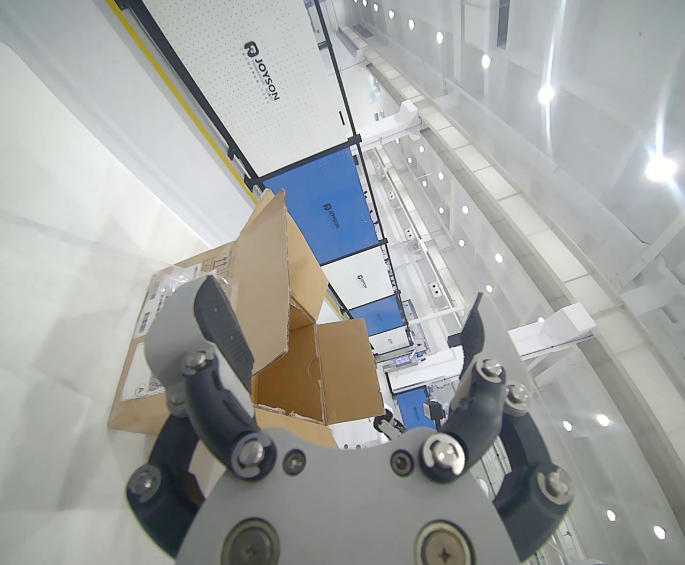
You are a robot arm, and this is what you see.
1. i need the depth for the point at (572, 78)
about 158.1in
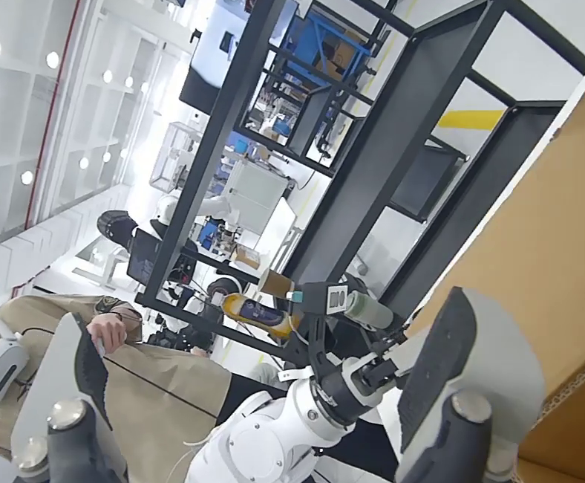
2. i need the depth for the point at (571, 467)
about 9.4in
